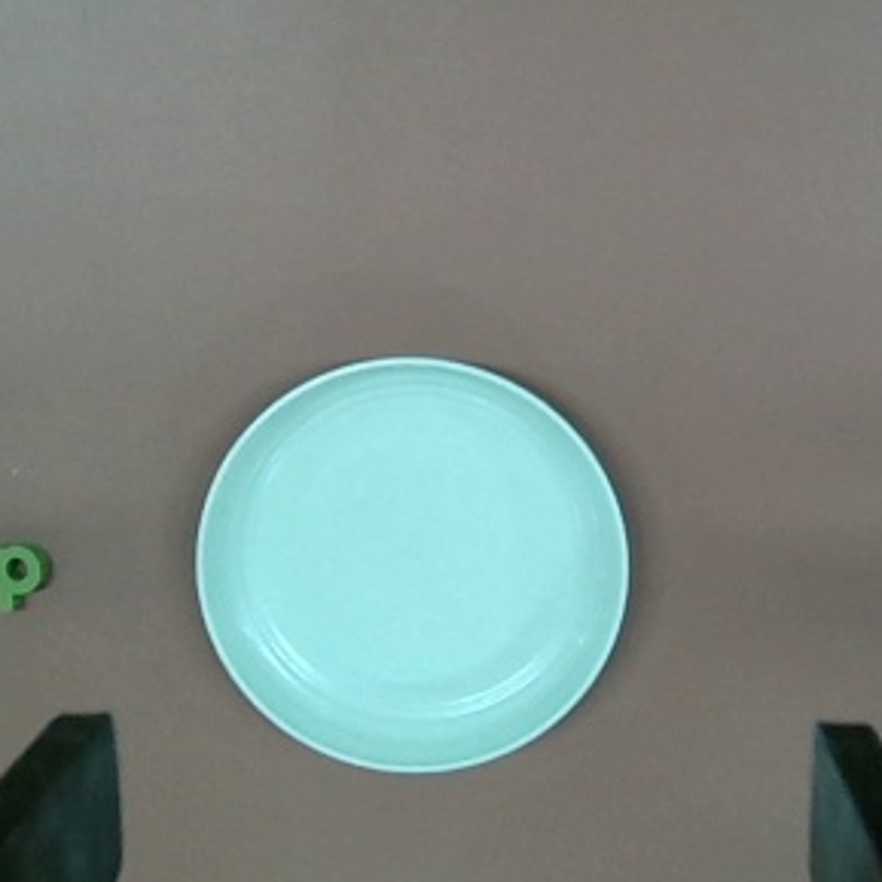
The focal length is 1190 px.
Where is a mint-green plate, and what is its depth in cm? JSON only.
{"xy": [413, 535], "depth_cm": 56.1}
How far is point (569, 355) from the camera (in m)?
0.555
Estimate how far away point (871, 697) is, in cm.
57.5
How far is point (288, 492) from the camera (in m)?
0.558
